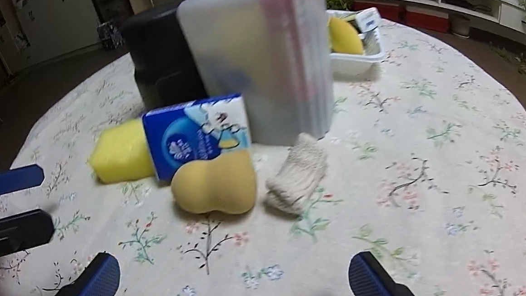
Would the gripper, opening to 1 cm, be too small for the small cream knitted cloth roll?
Yes.
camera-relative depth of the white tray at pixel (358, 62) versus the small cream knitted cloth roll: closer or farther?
farther
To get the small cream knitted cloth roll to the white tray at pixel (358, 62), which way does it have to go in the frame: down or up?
up
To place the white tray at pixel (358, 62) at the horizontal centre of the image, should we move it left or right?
left
